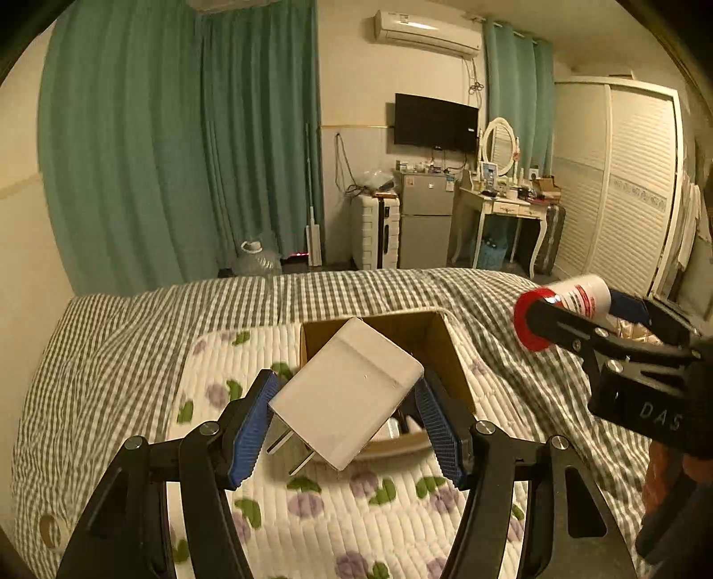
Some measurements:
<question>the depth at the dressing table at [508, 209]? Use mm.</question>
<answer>Around 1770 mm.</answer>
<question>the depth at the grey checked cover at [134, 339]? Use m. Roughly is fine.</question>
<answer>Around 0.46 m.</answer>
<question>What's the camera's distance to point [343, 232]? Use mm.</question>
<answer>Around 2280 mm.</answer>
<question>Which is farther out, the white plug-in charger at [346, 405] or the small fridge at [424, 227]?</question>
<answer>The small fridge.</answer>
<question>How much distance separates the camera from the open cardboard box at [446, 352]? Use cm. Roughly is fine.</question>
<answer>Around 40 cm.</answer>
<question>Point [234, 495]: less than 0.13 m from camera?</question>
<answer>No.</answer>
